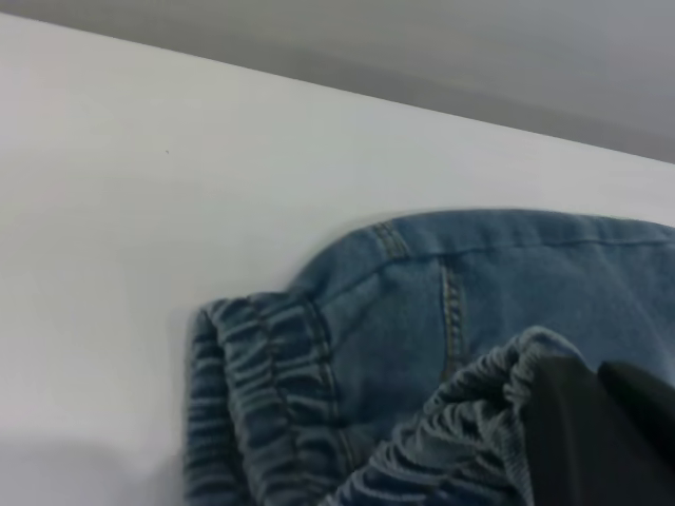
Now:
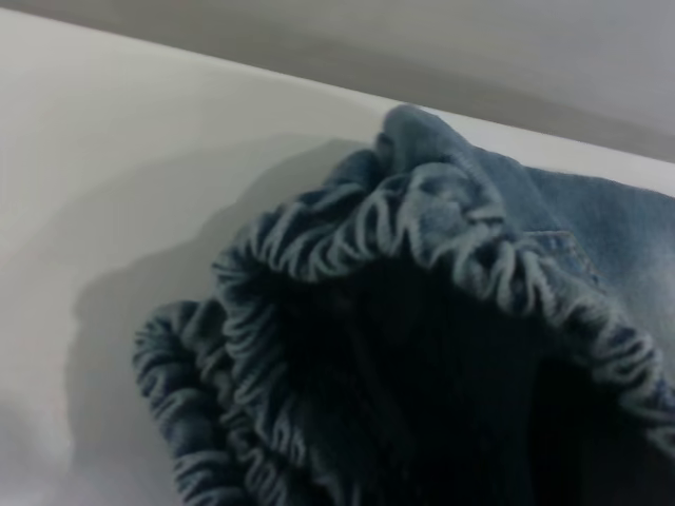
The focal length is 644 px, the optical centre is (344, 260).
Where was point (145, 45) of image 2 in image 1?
[328, 90]
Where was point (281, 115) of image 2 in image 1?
[412, 133]
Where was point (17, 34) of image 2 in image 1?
[259, 84]
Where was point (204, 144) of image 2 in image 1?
[361, 150]
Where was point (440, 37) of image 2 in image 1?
[546, 79]
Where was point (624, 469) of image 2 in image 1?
on the gripper
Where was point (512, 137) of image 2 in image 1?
[605, 155]
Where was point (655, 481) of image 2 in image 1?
on the gripper
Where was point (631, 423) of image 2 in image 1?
on the gripper
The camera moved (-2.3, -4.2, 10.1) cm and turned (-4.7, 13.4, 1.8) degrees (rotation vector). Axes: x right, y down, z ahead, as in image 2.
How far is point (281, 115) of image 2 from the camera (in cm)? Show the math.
In image 1: (412, 133)
Lens distortion: small
With the camera's turn undone = (412, 133) rotated by (4.7, -13.4, -1.8) degrees = (255, 77)
Shift in y = 77 - 115 = -38 px
Pixels from centre = 77 - 260 = -183 px
Depth = (focal length · move down - pixels from centre · move ahead) / shift = (644 · (-4.2) - (-183) · 10.1) / (-38) = (-2704.8 - (-1848.3)) / (-38) = -856.5 / (-38) = 22.5 cm
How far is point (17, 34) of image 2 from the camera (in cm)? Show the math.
In image 1: (259, 84)
Lens distortion: small
With the camera's turn undone = (259, 84) rotated by (4.7, -13.4, -1.8) degrees = (86, 18)
Shift in x = 86 - 17 = 69 px
Pixels from centre = 86 - 344 = -258 px
Depth = (focal length · move right - pixels from centre · move ahead) / shift = (644 · (-2.3) - (-258) · 10.1) / 69 = (-1481.2 - (-2605.8)) / 69 = 1124.6 / 69 = 16.3 cm
